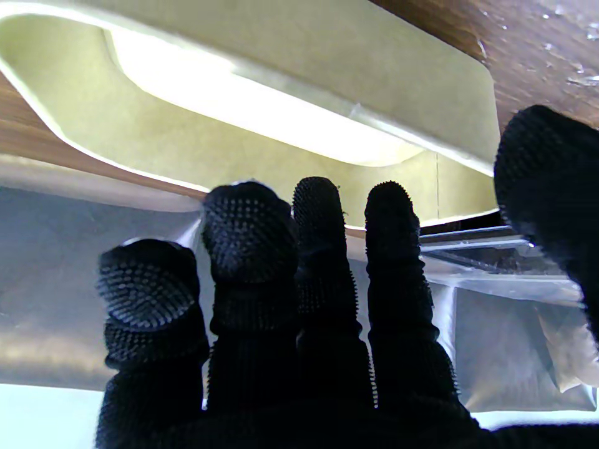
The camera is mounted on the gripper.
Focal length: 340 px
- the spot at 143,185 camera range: 0.403 m
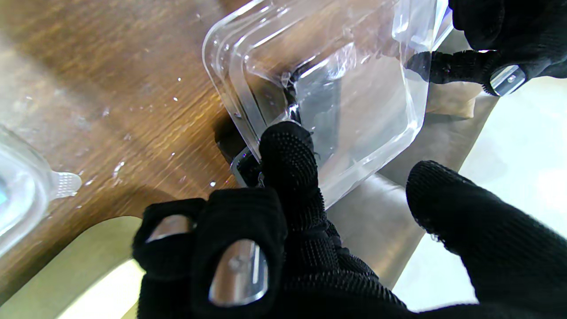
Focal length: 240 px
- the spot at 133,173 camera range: 0.163 m
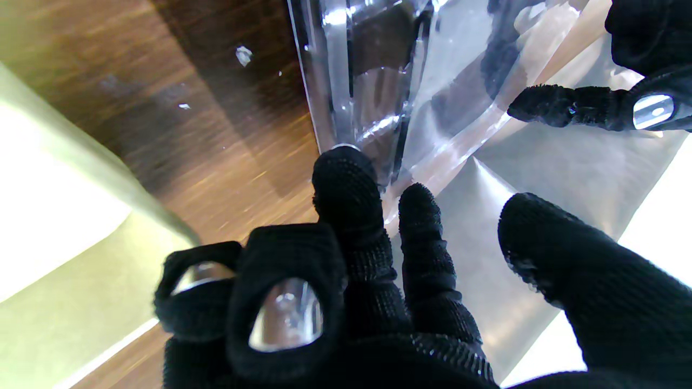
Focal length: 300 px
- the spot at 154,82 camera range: 0.089 m
